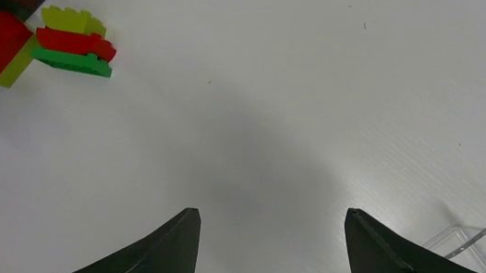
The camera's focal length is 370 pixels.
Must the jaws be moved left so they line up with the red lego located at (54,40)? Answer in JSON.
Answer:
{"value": true}
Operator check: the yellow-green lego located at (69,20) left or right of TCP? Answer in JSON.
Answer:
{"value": "left"}
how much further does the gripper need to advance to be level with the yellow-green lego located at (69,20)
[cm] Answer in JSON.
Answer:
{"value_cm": 23.9}
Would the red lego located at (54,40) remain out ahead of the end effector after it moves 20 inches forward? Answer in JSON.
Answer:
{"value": false}
